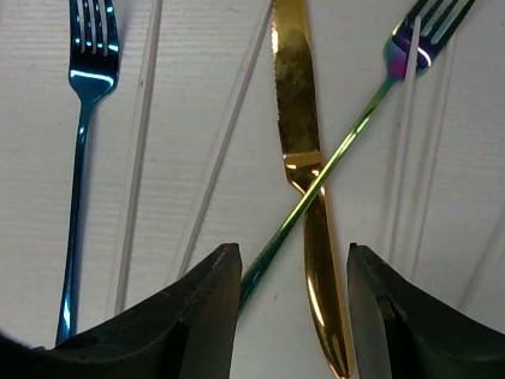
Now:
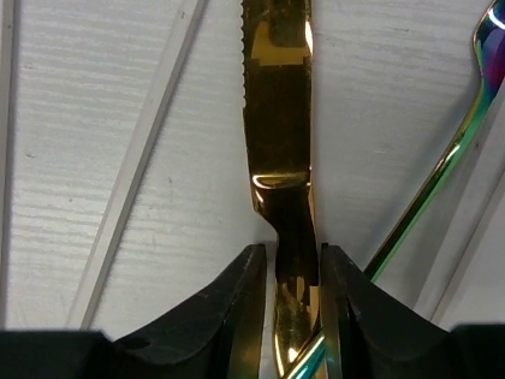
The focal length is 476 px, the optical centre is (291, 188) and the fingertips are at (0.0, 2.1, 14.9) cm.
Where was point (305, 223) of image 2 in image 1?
[319, 189]
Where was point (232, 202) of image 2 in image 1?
[273, 183]
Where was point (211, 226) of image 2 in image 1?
[260, 201]
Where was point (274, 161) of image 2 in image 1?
[298, 148]
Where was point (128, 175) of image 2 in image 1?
[209, 169]
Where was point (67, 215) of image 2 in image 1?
[172, 200]
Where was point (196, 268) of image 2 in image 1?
[252, 232]
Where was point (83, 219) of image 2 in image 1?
[181, 202]
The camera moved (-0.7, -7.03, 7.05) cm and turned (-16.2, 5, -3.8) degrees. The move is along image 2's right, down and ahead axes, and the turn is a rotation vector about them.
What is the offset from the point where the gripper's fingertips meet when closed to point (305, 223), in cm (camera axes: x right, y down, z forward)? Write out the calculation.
Same point in image 1: (319, 189)
Lens distortion: small
Without the rotation = (319, 189) rotated by (16.2, -5, 3.8) degrees = (282, 51)
Parallax in y = 51 − 223 = -172 px
Pixels from centre = 51 − 188 = -137 px
Depth = (focal length × move down − pixels from centre × move ahead) ÷ parallax = (476 × (-7.03) − (-137) × 7.05) ÷ (-172) = (-3346.28 − (-965.85)) ÷ (-172) = -2380.43 ÷ (-172) = 13.8 cm
Right of the camera = (x − centre x) × depth ÷ focal length = (305 − 291) × 13.8 ÷ 476 = 0.4 cm
Down from the camera = (y − centre y) × depth ÷ focal length = (223 − 188) × 13.8 ÷ 476 = 1.0 cm
Offset = (right, down, depth) − fingertips = (0.4, 1.0, 13.8) − (0.0, 2.1, 14.9) = (0.4, -1.1, -1.1) cm
If I closed now, would that point be between the fingertips? maybe
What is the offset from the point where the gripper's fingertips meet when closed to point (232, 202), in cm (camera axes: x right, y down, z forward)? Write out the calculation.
Same point in image 1: (273, 183)
Lens distortion: small
Without the rotation = (273, 183) rotated by (16.2, -5, 3.8) degrees = (234, 41)
Parallax in y = 41 − 202 = -161 px
Pixels from centre = 41 − 188 = -147 px
Depth = (focal length × move down − pixels from centre × move ahead) ÷ parallax = (476 × (-7.03) − (-147) × 7.05) ÷ (-161) = (-3346.28 − (-1036.35)) ÷ (-161) = -2309.93 ÷ (-161) = 14.3 cm
Right of the camera = (x − centre x) × depth ÷ focal length = (232 − 291) × 14.3 ÷ 476 = -1.8 cm
Down from the camera = (y − centre y) × depth ÷ focal length = (202 − 188) × 14.3 ÷ 476 = 0.4 cm
Offset = (right, down, depth) − fingertips = (-1.8, 0.4, 14.3) − (0.0, 2.1, 14.9) = (-1.8, -1.7, -0.6) cm
If I closed now, would that point be between the fingertips? maybe
